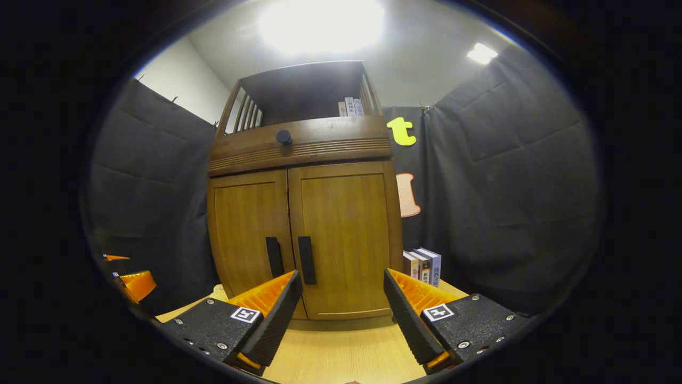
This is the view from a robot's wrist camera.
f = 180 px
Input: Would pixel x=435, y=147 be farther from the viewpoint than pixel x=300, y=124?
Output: yes
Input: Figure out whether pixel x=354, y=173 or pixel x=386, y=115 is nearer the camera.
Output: pixel x=354, y=173
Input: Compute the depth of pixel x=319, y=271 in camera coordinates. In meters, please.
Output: 0.399
